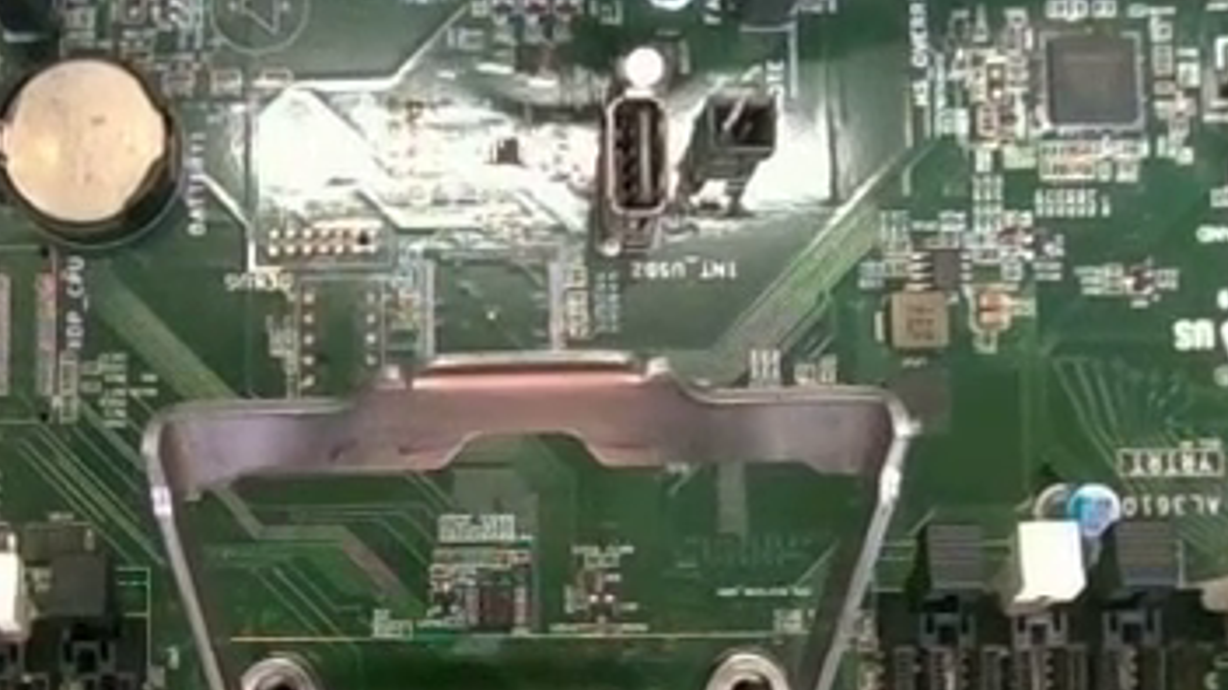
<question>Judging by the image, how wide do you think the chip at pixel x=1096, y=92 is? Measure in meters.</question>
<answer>About 0.011 m.</answer>
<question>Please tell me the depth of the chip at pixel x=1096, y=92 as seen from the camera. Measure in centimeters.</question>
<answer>Roughly 16.8 cm from the viewpoint.</answer>
